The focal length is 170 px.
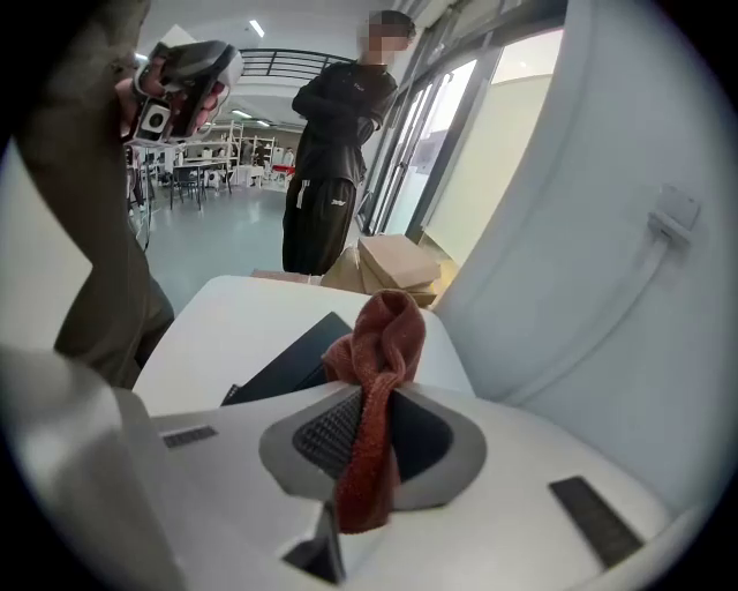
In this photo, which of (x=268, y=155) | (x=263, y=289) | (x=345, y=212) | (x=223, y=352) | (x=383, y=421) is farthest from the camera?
(x=268, y=155)

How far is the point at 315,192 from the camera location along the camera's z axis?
2.360 feet

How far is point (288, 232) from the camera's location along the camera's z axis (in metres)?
0.88

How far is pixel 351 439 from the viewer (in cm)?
8.4

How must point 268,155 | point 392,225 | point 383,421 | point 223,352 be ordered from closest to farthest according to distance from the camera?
1. point 383,421
2. point 223,352
3. point 392,225
4. point 268,155

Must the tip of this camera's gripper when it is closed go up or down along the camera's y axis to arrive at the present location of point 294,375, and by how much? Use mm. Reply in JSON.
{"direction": "down", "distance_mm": 37}

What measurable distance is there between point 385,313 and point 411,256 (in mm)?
466

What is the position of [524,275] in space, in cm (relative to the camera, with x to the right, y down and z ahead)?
(33.1, -3.5, 30.6)

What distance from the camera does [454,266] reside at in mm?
1074

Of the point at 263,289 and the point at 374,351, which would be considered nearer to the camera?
the point at 374,351

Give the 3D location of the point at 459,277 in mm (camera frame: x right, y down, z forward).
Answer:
(257, -40, 479)

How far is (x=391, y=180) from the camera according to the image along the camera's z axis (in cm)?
192.8

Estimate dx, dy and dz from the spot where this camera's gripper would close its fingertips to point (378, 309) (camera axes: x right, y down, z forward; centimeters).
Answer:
(1.1, -4.1, 0.1)

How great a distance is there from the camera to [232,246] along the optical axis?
1690 millimetres

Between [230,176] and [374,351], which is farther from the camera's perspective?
[230,176]

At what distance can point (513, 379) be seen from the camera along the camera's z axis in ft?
0.95

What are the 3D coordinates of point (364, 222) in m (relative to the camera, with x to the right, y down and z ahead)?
(-0.125, -1.186, 2.855)

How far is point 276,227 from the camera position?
228.8cm

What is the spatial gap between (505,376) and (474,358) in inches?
3.74

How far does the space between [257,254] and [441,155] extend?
6.567 ft

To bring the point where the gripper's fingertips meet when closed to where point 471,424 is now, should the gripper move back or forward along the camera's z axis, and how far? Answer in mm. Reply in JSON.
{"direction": "back", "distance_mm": 56}

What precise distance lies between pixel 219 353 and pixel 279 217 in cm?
300.5

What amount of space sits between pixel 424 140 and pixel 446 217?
96.3cm

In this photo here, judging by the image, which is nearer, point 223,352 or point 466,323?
point 223,352

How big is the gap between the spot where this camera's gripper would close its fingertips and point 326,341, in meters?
0.10

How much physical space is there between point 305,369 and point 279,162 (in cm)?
597.1

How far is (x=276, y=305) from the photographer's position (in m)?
0.32
